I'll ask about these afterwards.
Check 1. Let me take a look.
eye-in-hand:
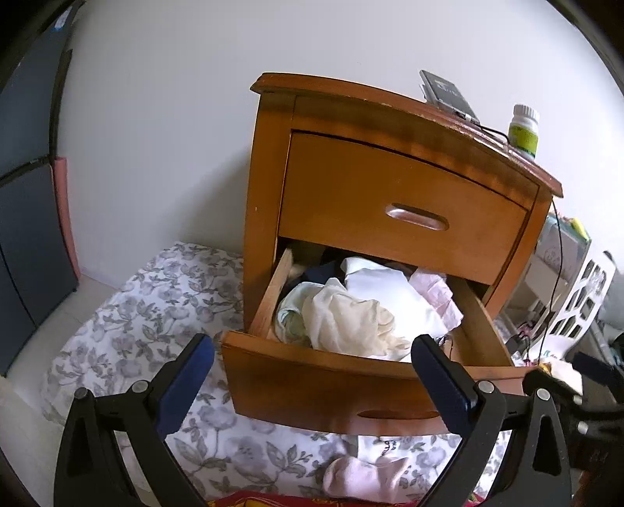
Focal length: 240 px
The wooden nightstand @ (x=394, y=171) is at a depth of 27 centimeters.
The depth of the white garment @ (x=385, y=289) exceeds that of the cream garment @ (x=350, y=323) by 5 centimeters.
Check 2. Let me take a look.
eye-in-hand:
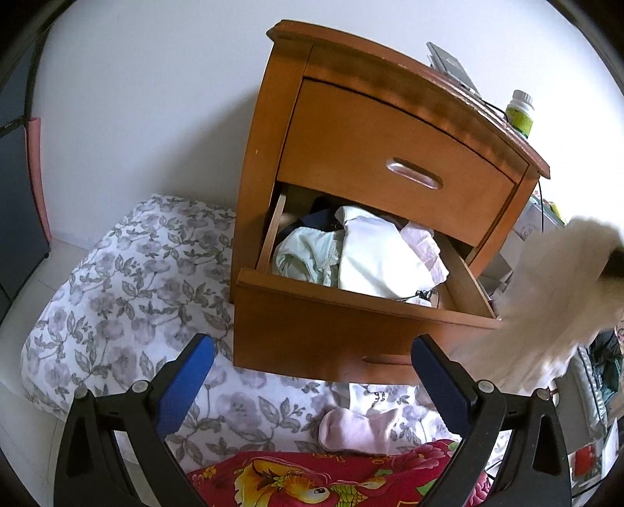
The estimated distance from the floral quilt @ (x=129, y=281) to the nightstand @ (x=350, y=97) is 54 centimeters.
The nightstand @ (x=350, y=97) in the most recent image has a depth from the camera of 24 centimeters.
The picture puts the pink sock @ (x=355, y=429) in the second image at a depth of 31 centimeters.
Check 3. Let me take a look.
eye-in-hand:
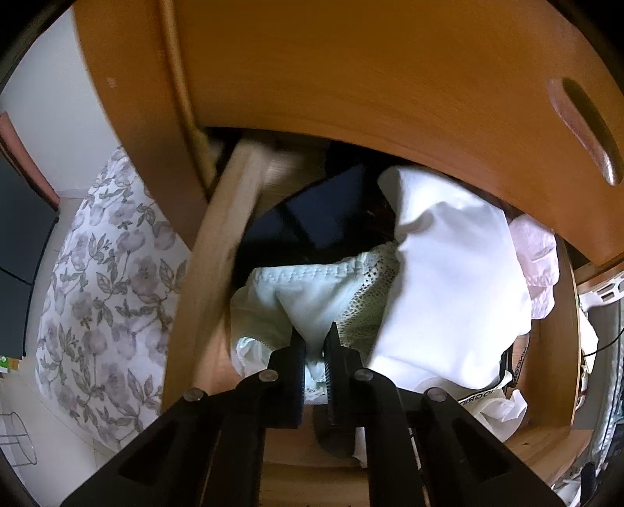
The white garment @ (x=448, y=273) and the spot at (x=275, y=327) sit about 9 centimeters from each other.
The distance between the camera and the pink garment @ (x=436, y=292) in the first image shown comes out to 34 centimeters.
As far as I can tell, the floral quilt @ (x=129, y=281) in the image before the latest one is 41 centimeters from the camera.
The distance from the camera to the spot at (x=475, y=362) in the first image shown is 31 centimeters.
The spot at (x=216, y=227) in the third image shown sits 11 centimeters from the camera.
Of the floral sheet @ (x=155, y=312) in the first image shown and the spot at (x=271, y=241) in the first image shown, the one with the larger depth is the floral sheet @ (x=155, y=312) in the first image shown.
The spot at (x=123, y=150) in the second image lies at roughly 59 centimeters from the camera.
